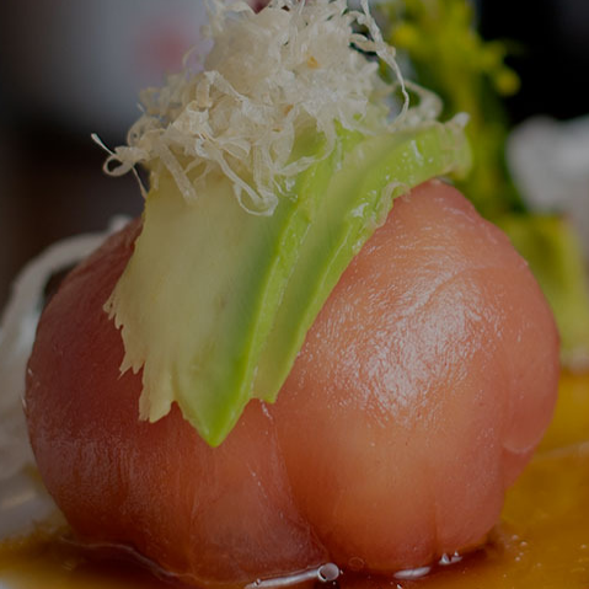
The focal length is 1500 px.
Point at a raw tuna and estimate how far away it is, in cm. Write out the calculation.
Location: (336, 421)
Edge pixels: (44, 480), (557, 351)
Size in the image = sqrt((557 - 44)^2 + (480 - 351)^2) = 529 px
Actual size ≈ 6.4 cm
Depth = focal length * actual size / size in the image = 1500 * 6.4 / 529 = 18.1 cm
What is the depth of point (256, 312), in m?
0.168
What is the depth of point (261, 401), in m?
0.176
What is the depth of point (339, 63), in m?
0.187
